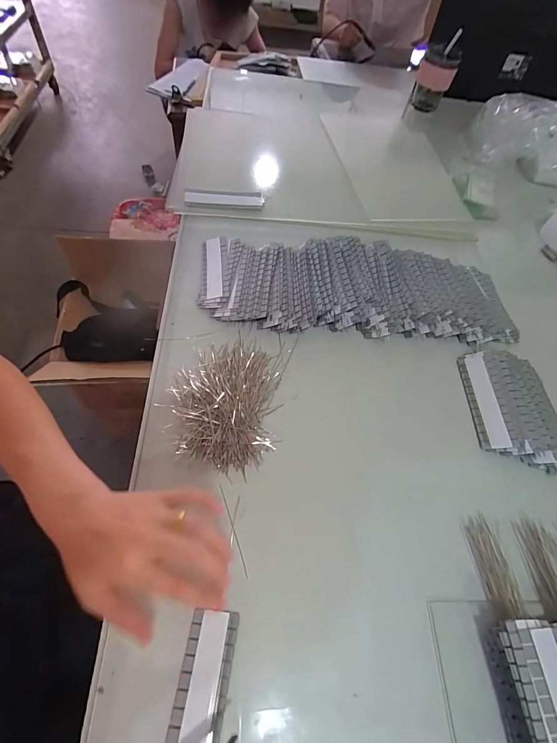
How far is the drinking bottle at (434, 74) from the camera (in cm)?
89.9
